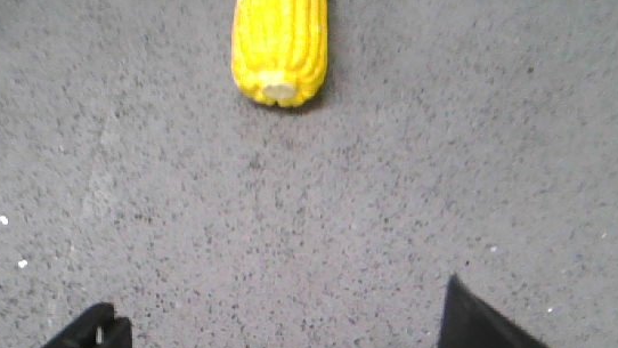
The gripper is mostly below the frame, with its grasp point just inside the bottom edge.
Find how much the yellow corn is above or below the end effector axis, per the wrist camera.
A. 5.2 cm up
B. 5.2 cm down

A. 5.2 cm up

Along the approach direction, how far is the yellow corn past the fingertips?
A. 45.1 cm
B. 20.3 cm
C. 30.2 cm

B. 20.3 cm

